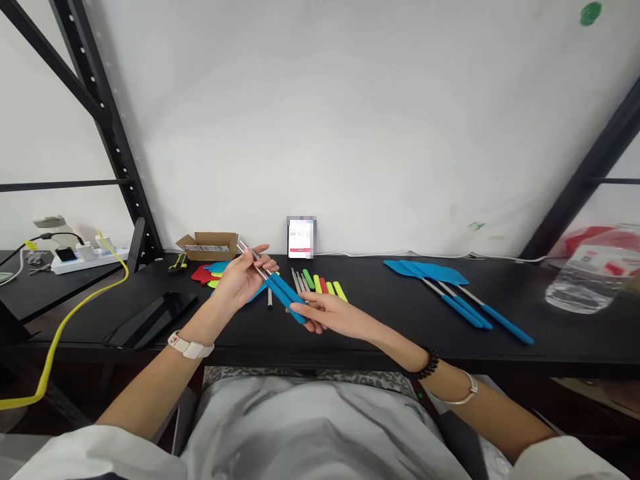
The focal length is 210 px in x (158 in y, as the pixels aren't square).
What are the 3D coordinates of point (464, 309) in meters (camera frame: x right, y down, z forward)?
(0.258, 0.168, 0.439)

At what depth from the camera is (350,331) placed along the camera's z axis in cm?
26.5

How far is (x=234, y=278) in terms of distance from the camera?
0.266m

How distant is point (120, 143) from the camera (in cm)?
44.3

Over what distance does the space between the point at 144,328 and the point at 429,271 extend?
831 mm

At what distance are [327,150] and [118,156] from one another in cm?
53.3

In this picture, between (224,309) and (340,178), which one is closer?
(224,309)

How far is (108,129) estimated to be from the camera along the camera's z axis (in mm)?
420

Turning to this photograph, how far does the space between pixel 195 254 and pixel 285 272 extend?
0.273 metres

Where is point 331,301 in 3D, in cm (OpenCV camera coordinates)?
(1.3, 10.7, 28.7)

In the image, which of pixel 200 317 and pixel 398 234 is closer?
pixel 200 317

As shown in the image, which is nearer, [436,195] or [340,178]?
[340,178]

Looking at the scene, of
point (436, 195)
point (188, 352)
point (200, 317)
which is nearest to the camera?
point (188, 352)

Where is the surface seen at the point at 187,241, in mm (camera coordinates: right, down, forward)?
(-414, 5, 604)

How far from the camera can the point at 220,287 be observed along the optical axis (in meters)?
0.259

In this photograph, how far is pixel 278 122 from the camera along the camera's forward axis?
1.701 feet

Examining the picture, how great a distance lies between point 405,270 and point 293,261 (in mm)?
297

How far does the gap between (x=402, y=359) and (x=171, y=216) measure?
0.689 m

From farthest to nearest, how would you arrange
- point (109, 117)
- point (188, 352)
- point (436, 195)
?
point (436, 195)
point (109, 117)
point (188, 352)

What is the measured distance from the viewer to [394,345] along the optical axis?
0.264m

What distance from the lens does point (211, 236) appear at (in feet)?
2.035

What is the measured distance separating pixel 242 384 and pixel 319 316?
29.5cm

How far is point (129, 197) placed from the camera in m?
0.512
